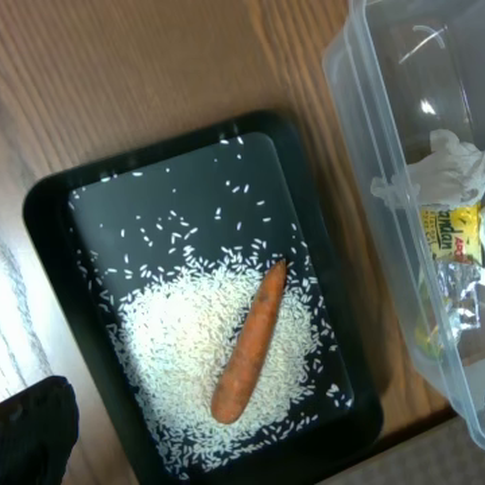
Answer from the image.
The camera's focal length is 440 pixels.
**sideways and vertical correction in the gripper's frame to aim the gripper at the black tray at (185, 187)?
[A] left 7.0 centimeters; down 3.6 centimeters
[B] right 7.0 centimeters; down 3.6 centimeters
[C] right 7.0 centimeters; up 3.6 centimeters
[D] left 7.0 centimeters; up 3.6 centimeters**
[A]

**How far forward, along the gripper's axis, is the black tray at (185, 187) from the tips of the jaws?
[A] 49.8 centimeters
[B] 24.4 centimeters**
[B]

